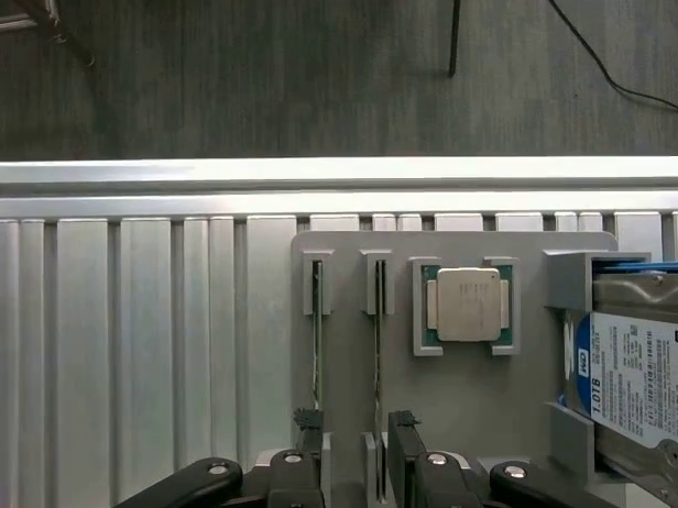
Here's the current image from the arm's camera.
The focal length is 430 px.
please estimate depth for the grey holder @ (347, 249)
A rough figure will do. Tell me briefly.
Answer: 27cm from the camera.
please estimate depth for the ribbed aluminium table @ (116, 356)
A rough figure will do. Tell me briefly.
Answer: 27cm from the camera.
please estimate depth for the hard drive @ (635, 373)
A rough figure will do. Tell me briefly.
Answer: 21cm from the camera.
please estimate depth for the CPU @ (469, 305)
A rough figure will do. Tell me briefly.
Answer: 26cm from the camera.
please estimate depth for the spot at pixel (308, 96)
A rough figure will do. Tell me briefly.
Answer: 113cm from the camera.
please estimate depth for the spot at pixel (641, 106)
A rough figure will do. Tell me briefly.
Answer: 119cm from the camera.
